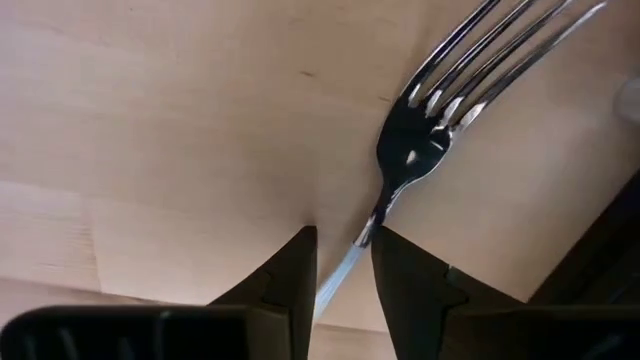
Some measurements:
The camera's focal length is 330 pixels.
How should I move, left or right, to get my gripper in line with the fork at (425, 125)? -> Right.
